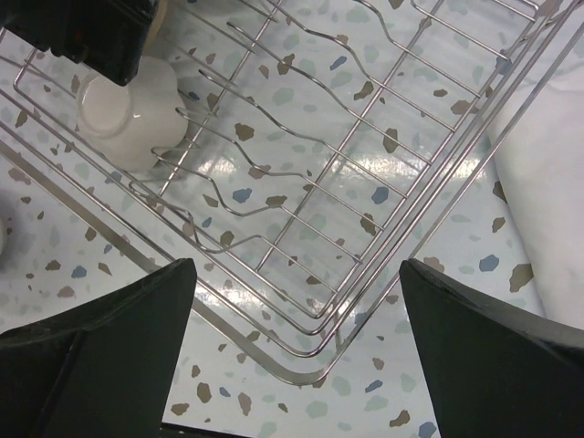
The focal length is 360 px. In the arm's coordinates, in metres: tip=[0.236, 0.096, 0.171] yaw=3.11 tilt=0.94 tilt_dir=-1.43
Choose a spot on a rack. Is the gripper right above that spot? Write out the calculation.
Rack: pixel (297, 253)
Going straight down, the gripper lands at: (341, 254)
Gap right in the image ≈ -0.039 m
Gap up in the image ≈ 0.001 m
Image right, in the arm's axes = (cos(yaw), sin(yaw)) = (cos(3.11), sin(3.11)) = (-1.000, 0.032)
Image up, in the arm's axes = (-sin(yaw), cos(yaw)) = (-0.032, -1.000)
Move = gap right · image right + gap up · image up = -0.039 · (-1.000, 0.032) + 0.001 · (-0.032, -1.000) = (0.039, -0.002) m
Goal = tip + move = (0.236, 0.096) + (0.039, -0.002) = (0.275, 0.094) m
Length of the move = √(0.039² + (-0.002)²) = 0.039 m
Lined up (within 0.02 m)? 0.039 ≥ 0.02, so no
